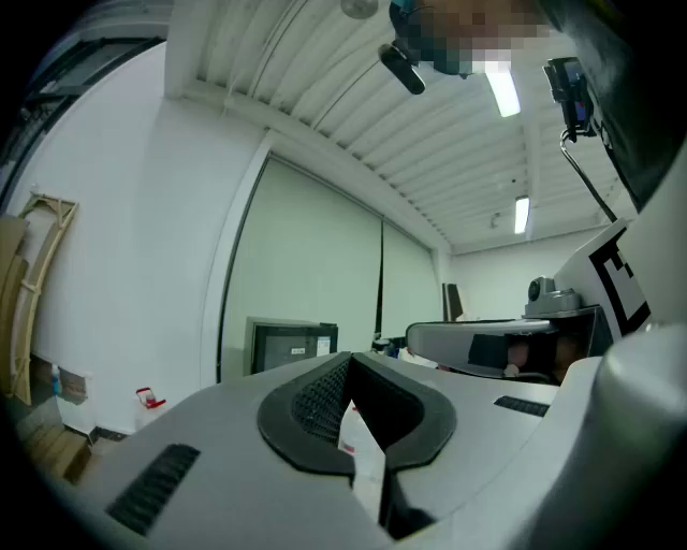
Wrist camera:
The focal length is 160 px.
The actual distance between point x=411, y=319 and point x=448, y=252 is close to 2.2 meters.
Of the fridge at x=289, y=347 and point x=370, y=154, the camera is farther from point x=370, y=154.
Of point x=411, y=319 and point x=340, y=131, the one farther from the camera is point x=411, y=319.
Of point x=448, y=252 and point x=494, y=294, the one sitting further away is point x=448, y=252.
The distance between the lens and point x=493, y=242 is 3.0 meters.
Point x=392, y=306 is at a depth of 2.4 meters.
